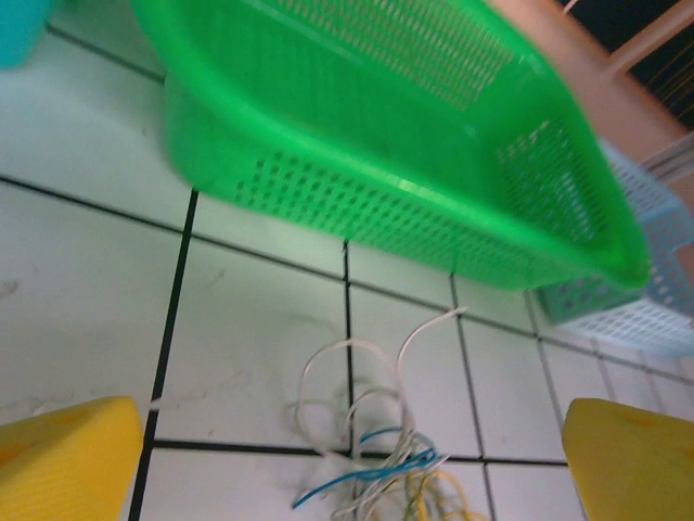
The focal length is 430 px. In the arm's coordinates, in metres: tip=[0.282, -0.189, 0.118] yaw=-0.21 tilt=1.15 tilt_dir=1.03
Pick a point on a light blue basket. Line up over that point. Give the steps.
Light blue basket: pixel (648, 319)
Going straight down, the gripper lands at: (185, 473)
Error right in the picture: about 0.349 m
Error up in the picture: about 0.138 m
Picture right, in the arm's axes = (cos(yaw), sin(yaw)) = (cos(-0.21), sin(-0.21)) = (0.978, -0.208)
Picture up, in the arm's axes = (-sin(yaw), cos(yaw)) = (0.208, 0.978)
Move = error right * picture right + error up * picture up = 0.349 * (0.978, -0.208) + 0.138 * (0.208, 0.978) = (0.370, 0.062) m
Goal = tip + move = (0.282, -0.189) + (0.370, 0.062) = (0.652, -0.127) m
Distance to move = sqrt(0.370^2 + 0.062^2) = 0.375 m
Lined up already (within 0.02 m)? 0.375 >= 0.02, so no
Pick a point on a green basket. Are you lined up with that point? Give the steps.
Green basket: pixel (403, 127)
Going straight down, the gripper lands at: (185, 473)
Error right in the picture: about 0.131 m
Error up in the picture: about 0.287 m
Picture right, in the arm's axes = (cos(yaw), sin(yaw)) = (cos(-0.21), sin(-0.21)) = (0.978, -0.208)
Picture up, in the arm's axes = (-sin(yaw), cos(yaw)) = (0.208, 0.978)
Move = error right * picture right + error up * picture up = 0.131 * (0.978, -0.208) + 0.287 * (0.208, 0.978) = (0.188, 0.253) m
Goal = tip + move = (0.282, -0.189) + (0.188, 0.253) = (0.470, 0.064) m
Distance to move = sqrt(0.188^2 + 0.253^2) = 0.315 m
Lined up (within 0.02 m)? 0.315 >= 0.02, so no
